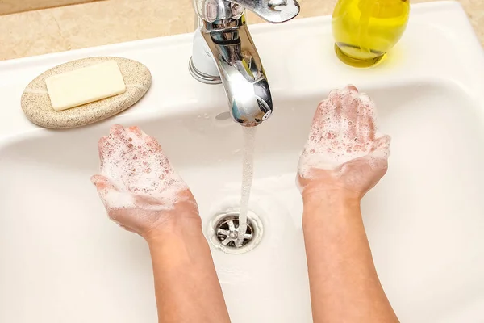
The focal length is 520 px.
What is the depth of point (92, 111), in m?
0.53
